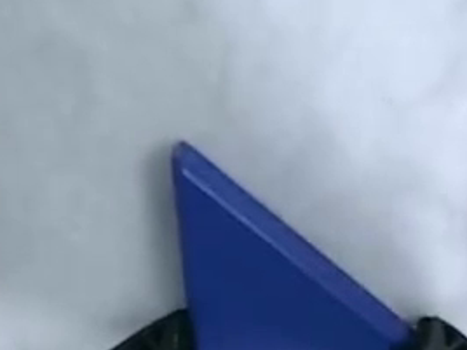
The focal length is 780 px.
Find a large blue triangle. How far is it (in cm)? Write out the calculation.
Location: (297, 345)
Opposite edges: (195, 337), (394, 315)
Size in pixels = √((394 − 195)² + (337 − 315)²) = 200 px
Physical size ≈ 3.0 cm
Distance from the camera = focal length × physical size ÷ size in pixels = 780 × 3.0 ÷ 200 = 11.7 cm
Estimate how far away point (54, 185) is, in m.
0.116
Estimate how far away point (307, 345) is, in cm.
11.8
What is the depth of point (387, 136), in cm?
11.3
